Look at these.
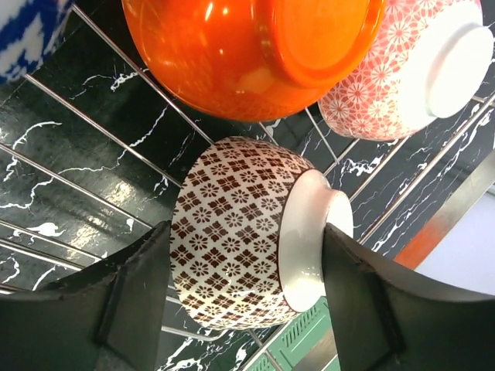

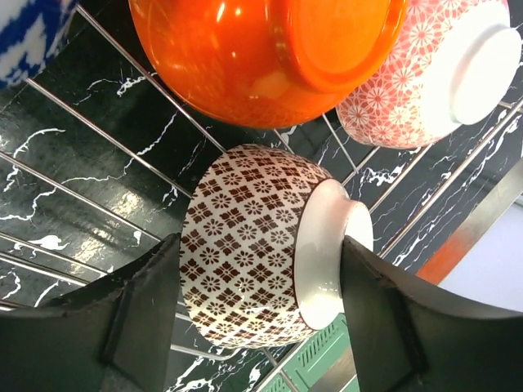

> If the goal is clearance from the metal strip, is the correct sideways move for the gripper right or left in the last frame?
right
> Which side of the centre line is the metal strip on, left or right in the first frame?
left
